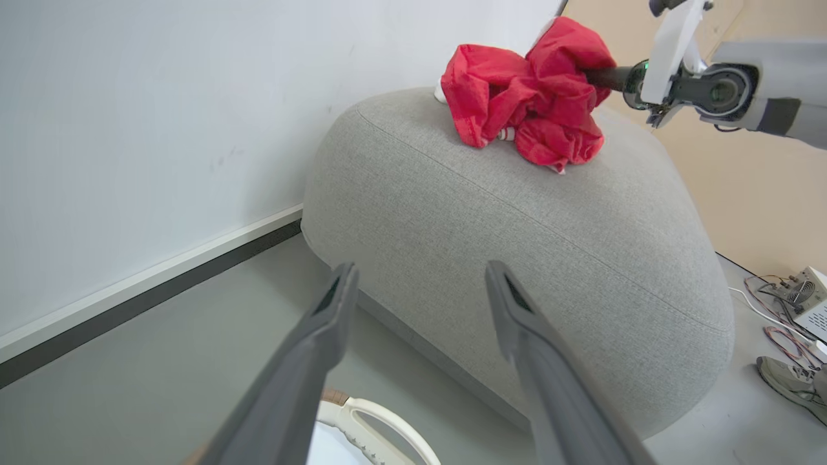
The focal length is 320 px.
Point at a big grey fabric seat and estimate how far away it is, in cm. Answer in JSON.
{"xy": [516, 258], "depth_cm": 33.6}
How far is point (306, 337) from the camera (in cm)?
7.5
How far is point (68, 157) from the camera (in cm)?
28.3
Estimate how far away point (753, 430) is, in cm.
65.3
